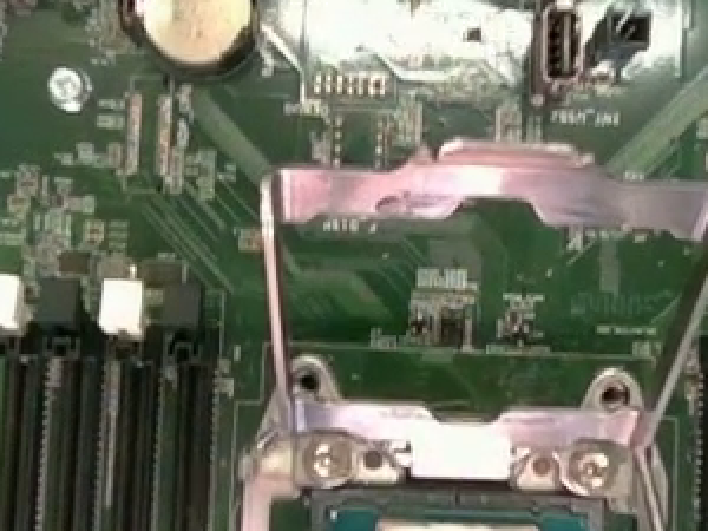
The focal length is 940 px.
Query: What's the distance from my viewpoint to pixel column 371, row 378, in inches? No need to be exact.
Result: Approximately 7 inches.
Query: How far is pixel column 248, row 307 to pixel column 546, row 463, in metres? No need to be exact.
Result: Approximately 0.06 metres.
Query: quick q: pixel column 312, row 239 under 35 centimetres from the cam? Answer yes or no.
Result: Yes.
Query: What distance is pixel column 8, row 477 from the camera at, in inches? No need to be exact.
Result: Approximately 7 inches.
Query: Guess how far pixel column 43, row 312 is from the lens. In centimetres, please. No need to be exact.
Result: Approximately 16 centimetres.
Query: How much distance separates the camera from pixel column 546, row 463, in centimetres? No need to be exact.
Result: Approximately 16 centimetres.
